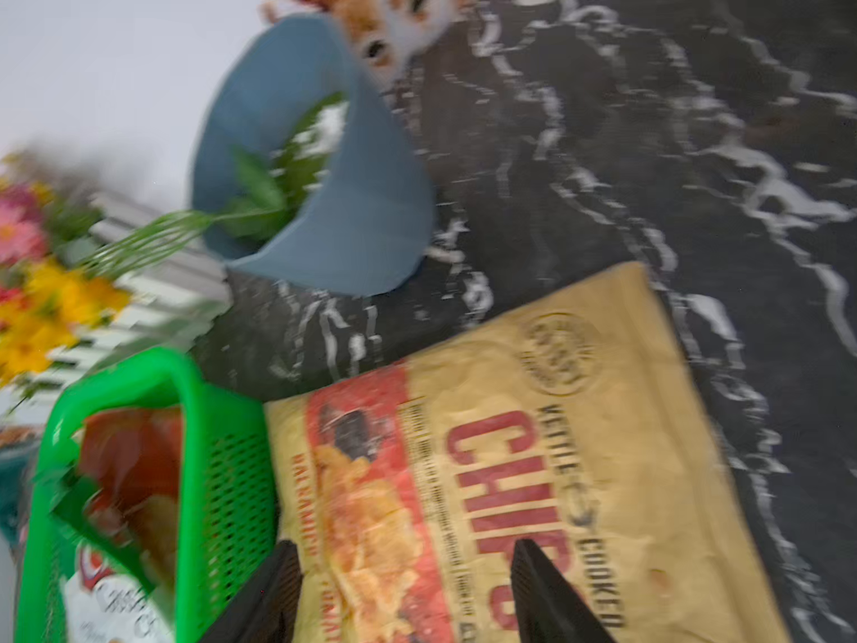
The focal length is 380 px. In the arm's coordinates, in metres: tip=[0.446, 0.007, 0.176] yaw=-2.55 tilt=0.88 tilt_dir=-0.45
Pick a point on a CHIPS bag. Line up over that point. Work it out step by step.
CHIPS bag: at (554, 467)
Going straight down, the gripper lands at: (542, 498)
Error right in the image: about 0.008 m
Error up in the image: about 0.016 m
Image right, in the arm's axes = (cos(yaw), sin(yaw)) = (cos(-2.55), sin(-2.55)) = (-0.830, -0.558)
Image up, in the arm's axes = (-sin(yaw), cos(yaw)) = (0.558, -0.830)
Move = error right * image right + error up * image up = 0.008 * (-0.830, -0.558) + 0.016 * (0.558, -0.830) = (0.002, -0.018) m
New position = tip + move = (0.446, 0.007) + (0.002, -0.018) = (0.448, -0.011) m
Distance to move = sqrt(0.002^2 + (-0.018)^2) = 0.018 m
Lined up before moving (within 0.02 m)? 0.018 < 0.02, so yes
